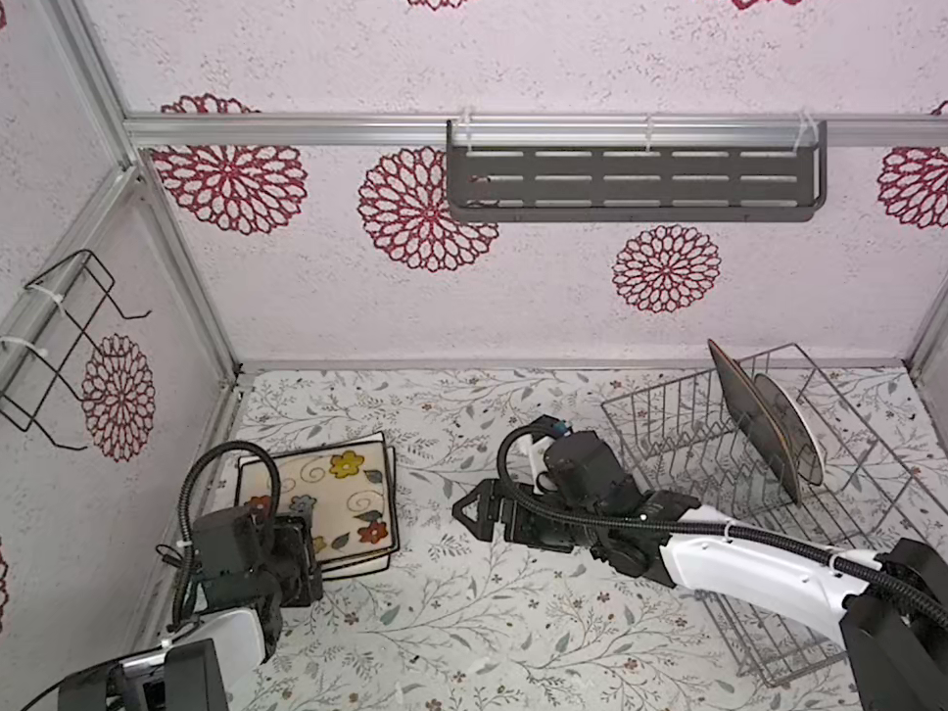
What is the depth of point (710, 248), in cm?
111.8
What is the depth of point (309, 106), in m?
0.93
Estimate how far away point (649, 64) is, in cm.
89.6
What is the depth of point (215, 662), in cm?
49.6
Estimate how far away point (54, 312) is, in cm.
78.4
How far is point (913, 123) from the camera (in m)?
0.94
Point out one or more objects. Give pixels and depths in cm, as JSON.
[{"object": "grey round plate", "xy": [794, 426], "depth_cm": 91.7}, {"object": "chrome wire dish rack", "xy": [770, 438], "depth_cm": 104.7}]
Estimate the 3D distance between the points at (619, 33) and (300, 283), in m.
0.59
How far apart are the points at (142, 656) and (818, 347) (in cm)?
111.9
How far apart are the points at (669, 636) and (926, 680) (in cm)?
46.8
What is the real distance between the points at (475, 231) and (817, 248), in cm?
52.2
